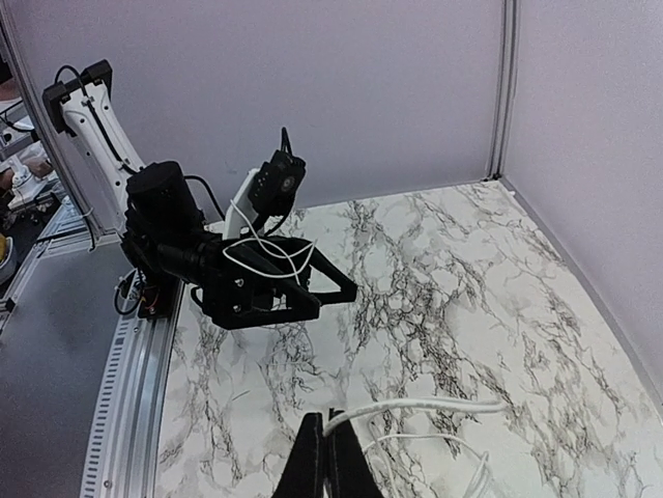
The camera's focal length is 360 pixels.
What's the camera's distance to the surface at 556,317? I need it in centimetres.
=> 47.5 centimetres.
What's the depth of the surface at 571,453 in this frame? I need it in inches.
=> About 12.6 inches.
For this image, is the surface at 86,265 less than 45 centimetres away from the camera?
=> No.
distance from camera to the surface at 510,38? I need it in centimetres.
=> Roughly 60.3 centimetres.
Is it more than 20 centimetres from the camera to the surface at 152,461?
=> Yes.
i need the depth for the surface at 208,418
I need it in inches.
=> Looks like 17.0 inches.
